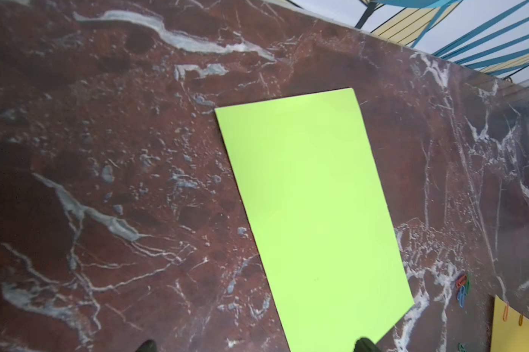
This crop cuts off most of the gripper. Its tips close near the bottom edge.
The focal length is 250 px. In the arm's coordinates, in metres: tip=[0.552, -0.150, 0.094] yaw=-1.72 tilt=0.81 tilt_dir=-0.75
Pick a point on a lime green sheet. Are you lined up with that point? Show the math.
Lime green sheet: at (310, 223)
Going straight down, the gripper lands at: (199, 312)
Offset right in the picture ≈ 0.088 m
Offset up in the picture ≈ 0.055 m
Picture right, in the arm's axes = (cos(yaw), sin(yaw)) = (cos(-1.72), sin(-1.72)) = (-0.149, -0.989)
Picture up, in the arm's axes = (-sin(yaw), cos(yaw)) = (0.989, -0.149)
Move = offset right × picture right + offset up × picture up = 0.088 × (-0.149, -0.989) + 0.055 × (0.989, -0.149) = (0.041, -0.095) m
Target = tip + move = (0.552, -0.150) + (0.041, -0.095) = (0.593, -0.245) m
Distance to move = √(0.041² + (-0.095)²) = 0.103 m
Lined up (within 0.02 m)? 0.103 ≥ 0.02, so no
